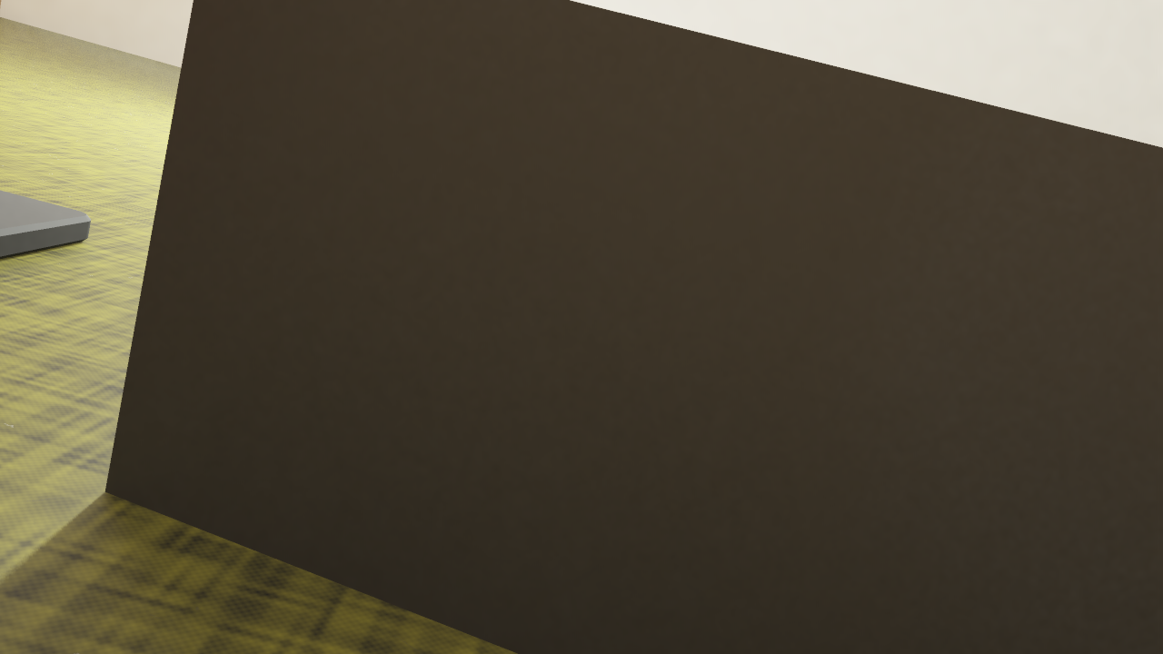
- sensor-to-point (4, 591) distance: 14.6 centimetres
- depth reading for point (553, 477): 16.3 centimetres
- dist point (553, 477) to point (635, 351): 2.9 centimetres
